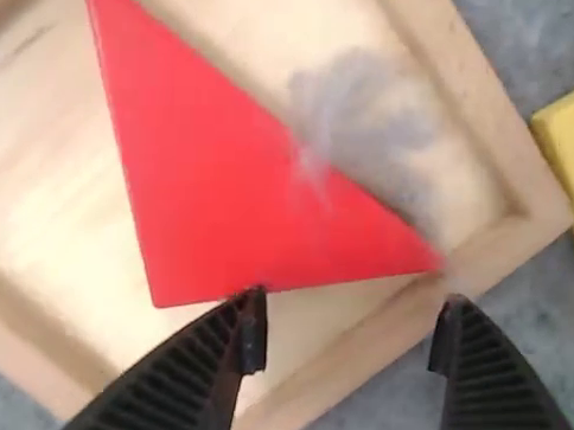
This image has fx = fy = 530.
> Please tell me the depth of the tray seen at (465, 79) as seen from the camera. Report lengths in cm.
11.7
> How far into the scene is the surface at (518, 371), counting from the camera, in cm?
9.5
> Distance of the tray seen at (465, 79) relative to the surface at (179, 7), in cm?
6.4
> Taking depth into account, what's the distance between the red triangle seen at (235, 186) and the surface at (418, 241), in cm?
4.5
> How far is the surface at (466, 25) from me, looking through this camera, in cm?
11.9
